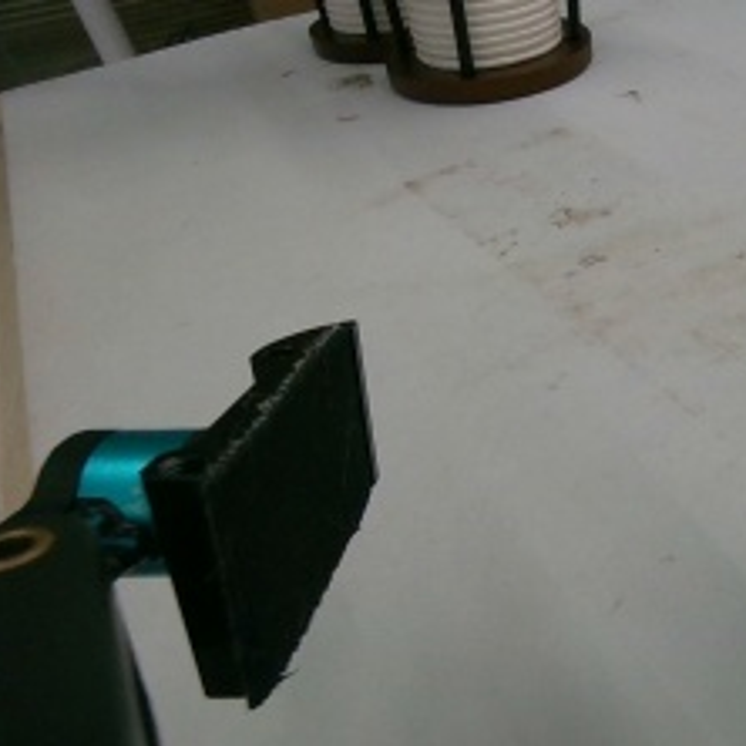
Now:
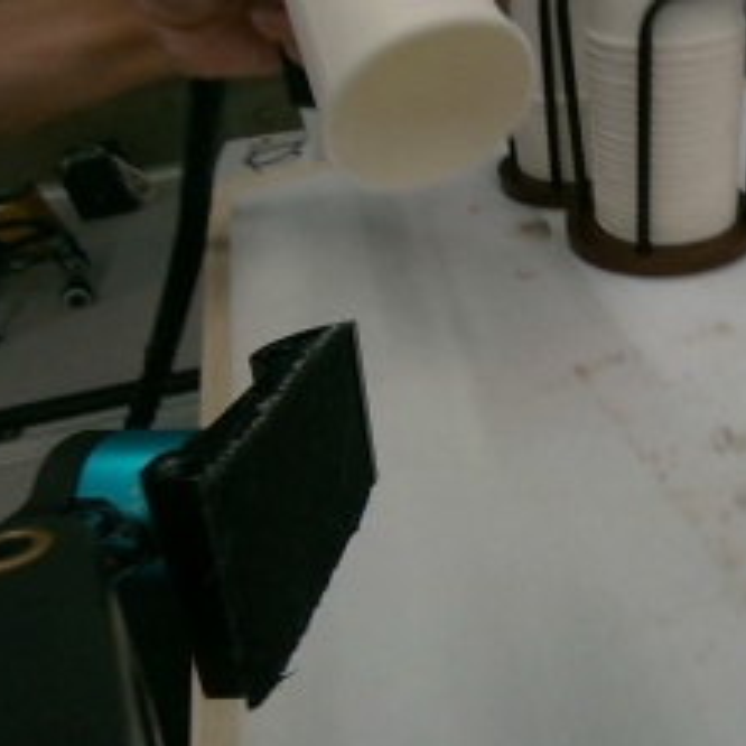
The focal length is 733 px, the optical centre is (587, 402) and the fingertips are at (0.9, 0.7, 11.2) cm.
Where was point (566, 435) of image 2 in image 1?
[400, 237]
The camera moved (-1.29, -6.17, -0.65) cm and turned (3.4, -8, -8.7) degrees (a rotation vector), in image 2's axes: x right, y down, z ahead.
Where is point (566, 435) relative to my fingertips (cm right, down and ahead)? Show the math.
In image 1: (400, 237)
Lens distortion: small
Without the rotation = (400, 237) rotated by (-3.4, 8, 8.7) degrees = (530, 268)
Shift in y = 268 - 435 = -167 px
Pixels from centre = 268 - 402 = -134 px
Depth = (focal length * move down - pixels from centre * move ahead) / shift = (733 * (-6.17) - (-134) * (-0.65)) / (-167) = (-4522.61 - 87.1) / (-167) = -4609.71 / (-167) = 27.6 cm
Right of the camera = (x - centre x) * depth / focal length = (566 - 587) * 27.6 / 733 = -0.8 cm
Down from the camera = (y - centre y) * depth / focal length = (435 - 402) * 27.6 / 733 = 1.2 cm
From the fingertips = (right, down, depth) - fingertips = (-0.8, 1.2, 27.6) - (0.9, 0.7, 11.2) = (-1.7, 0.5, 16.4) cm
Would the fingertips close on that exact spot? no
